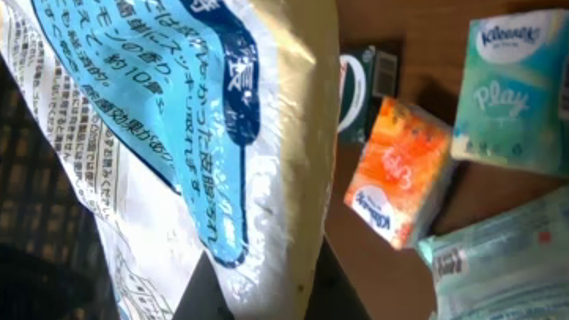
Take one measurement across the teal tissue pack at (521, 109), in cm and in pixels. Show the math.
Actual span: about 7.3 cm
Endpoints: (513, 167), (536, 11)
Apparent span = sqrt((536 - 513)^2 + (167 - 11)^2) = 158 px
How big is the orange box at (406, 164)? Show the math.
Actual span: about 7.2 cm
Endpoints: (379, 234), (427, 114)
Apparent span = sqrt((427 - 379)^2 + (234 - 114)^2) = 129 px
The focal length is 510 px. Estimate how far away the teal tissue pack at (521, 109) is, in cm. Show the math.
Distance = focal length * actual span / apparent span = 510 * 7.3 / 158 = 23.6 cm
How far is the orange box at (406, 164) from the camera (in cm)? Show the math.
Distance = focal length * actual span / apparent span = 510 * 7.2 / 129 = 28.5 cm
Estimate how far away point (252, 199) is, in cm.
7.1
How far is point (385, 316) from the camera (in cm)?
30.7
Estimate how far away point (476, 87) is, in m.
0.252
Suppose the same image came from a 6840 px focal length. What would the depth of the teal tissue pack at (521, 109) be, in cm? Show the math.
Distance = focal length * actual span / apparent span = 6840 * 7.3 / 158 = 316.0 cm
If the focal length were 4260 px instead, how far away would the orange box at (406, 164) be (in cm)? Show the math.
Distance = focal length * actual span / apparent span = 4260 * 7.2 / 129 = 237.8 cm
